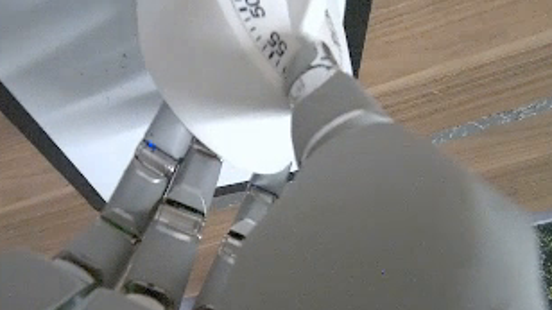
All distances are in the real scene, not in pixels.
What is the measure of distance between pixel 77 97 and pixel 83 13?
0.053 metres

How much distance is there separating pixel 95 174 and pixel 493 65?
0.290 meters

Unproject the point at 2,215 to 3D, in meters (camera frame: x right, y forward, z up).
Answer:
(-0.237, 0.323, -0.048)

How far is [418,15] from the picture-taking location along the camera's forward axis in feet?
0.838

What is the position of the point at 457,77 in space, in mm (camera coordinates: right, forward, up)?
(125, 307, 46)

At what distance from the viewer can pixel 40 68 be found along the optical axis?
214mm

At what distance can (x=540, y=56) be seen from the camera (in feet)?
1.009

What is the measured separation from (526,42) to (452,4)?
7.3 centimetres

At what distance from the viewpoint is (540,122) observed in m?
0.378

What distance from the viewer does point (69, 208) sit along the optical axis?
1.096 feet

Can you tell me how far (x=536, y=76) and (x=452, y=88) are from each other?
6.3 centimetres

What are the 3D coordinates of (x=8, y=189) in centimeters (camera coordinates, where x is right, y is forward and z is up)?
(-21.1, 29.8, -2.4)

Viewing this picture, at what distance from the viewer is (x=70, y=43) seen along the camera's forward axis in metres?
0.207

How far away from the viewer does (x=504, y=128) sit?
373 millimetres

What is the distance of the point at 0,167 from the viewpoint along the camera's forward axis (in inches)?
10.90

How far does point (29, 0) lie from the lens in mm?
187

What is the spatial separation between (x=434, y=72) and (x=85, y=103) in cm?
22.9
